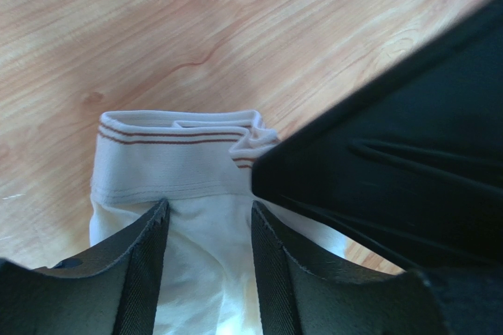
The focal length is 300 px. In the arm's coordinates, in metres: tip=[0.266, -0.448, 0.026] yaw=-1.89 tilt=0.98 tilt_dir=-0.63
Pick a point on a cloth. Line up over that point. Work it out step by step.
Cloth: at (176, 156)
Spot straight below the gripper: (203, 207)
Gap right in the image ≈ -0.016 m
Gap up in the image ≈ 0.025 m
Image right, in the arm's axes = (cos(yaw), sin(yaw)) = (cos(-1.89), sin(-1.89)) = (-0.314, -0.949)
Image up, in the arm's axes = (-sin(yaw), cos(yaw)) = (0.949, -0.314)
Move = gap right · image right + gap up · image up = -0.016 · (-0.314, -0.949) + 0.025 · (0.949, -0.314) = (0.029, 0.007) m
Target = tip + move = (0.266, -0.448) + (0.029, 0.007) = (0.295, -0.441) m
Distance to move = √(0.029² + 0.007²) = 0.030 m
Lined up before moving (within 0.02 m)? 0.030 ≥ 0.02, so no
